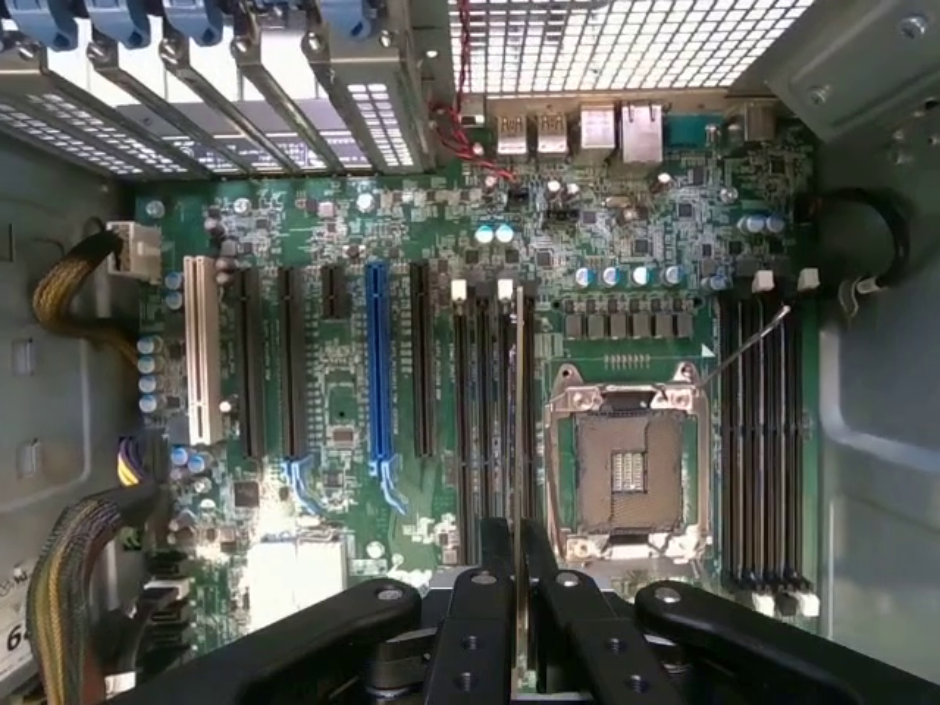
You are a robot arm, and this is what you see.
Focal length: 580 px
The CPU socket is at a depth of 10.7 inches.
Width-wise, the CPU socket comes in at 3.0 inches.
